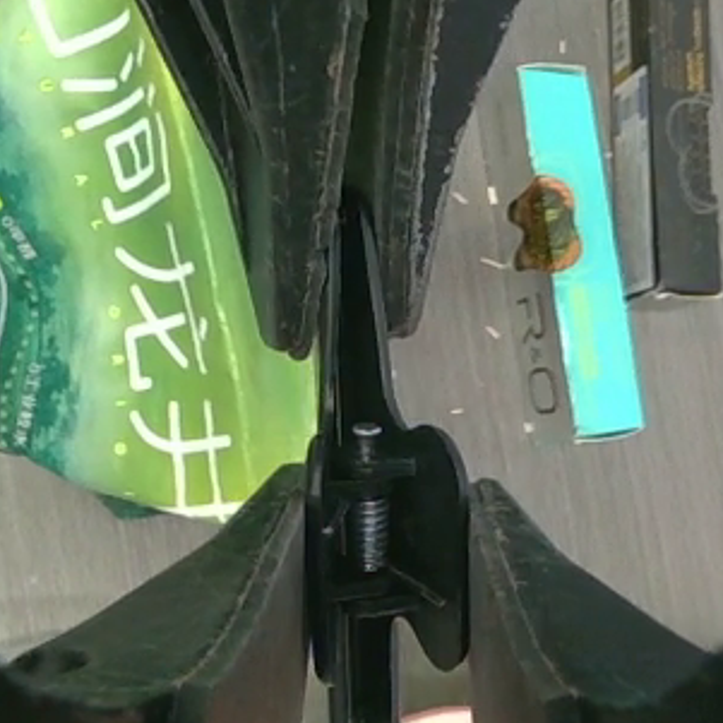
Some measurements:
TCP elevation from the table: 0.299 m
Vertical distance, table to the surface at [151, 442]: 0.158 m
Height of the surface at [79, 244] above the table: 0.138 m
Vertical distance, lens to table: 0.439 m
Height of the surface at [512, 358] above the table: 0.000 m
